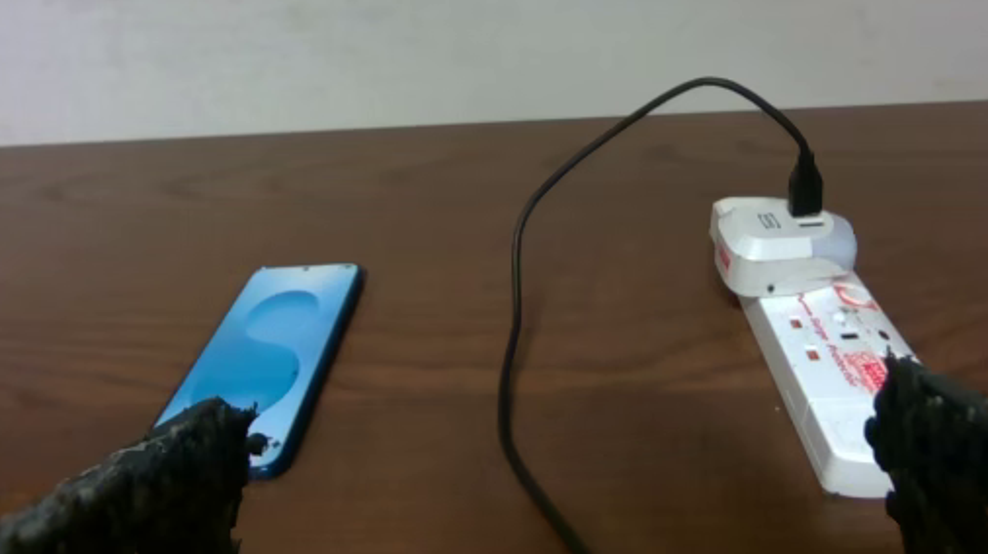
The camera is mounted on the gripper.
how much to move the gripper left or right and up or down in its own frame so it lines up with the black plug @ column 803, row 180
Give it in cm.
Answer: 14.3cm to the right, 5.7cm down
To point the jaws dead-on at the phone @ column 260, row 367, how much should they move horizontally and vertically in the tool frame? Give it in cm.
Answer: 14.5cm to the left, 14.2cm down
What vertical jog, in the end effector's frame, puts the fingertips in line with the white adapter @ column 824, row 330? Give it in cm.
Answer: 11.7cm down
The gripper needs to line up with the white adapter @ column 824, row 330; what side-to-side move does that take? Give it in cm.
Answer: 14.5cm to the right
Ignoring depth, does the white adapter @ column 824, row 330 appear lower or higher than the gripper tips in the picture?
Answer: higher
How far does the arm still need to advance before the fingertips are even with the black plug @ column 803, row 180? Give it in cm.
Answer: about 24.6cm
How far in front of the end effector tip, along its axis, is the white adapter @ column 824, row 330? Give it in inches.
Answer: about 7.6in
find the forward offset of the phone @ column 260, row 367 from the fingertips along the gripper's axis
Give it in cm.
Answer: about 19.3cm
